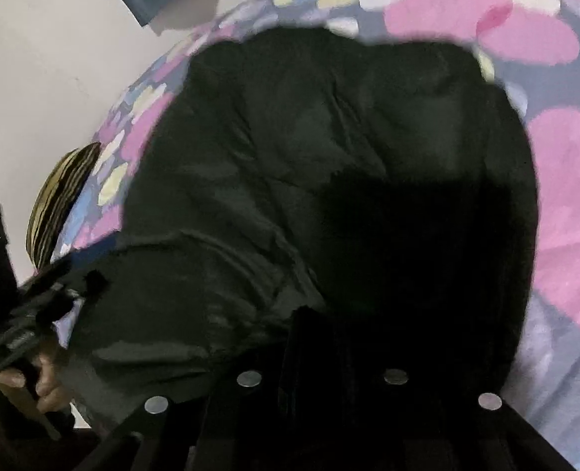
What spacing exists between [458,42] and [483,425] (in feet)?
0.932

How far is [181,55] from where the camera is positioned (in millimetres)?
667

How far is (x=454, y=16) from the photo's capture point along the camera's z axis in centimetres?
22.0

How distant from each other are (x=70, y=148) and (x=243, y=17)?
1224 mm

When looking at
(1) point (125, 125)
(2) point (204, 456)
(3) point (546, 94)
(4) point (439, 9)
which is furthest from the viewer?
(1) point (125, 125)

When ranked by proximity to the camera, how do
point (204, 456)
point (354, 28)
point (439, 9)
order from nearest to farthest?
point (204, 456)
point (439, 9)
point (354, 28)

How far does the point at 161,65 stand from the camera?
75.4 centimetres

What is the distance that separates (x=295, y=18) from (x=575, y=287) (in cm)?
49.8

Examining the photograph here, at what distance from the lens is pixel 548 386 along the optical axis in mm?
92

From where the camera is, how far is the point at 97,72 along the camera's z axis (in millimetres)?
888

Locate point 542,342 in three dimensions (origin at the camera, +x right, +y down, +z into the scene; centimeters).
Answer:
(12.1, 5.2, 10.4)

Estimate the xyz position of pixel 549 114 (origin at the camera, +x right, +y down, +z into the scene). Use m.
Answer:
(0.166, -0.082, 0.133)

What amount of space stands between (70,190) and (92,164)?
0.097m

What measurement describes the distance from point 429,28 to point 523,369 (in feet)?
0.998

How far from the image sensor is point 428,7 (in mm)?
249

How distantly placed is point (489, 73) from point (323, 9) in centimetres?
31.2

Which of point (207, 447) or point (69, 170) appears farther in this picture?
point (69, 170)

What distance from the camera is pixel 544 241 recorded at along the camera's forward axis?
0.120 meters

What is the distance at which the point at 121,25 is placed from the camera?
0.718 m

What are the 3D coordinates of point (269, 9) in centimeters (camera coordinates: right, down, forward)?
(-5.4, -44.0, 47.6)

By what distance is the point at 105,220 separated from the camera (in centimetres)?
44.9

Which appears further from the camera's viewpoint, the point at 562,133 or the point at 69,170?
the point at 69,170
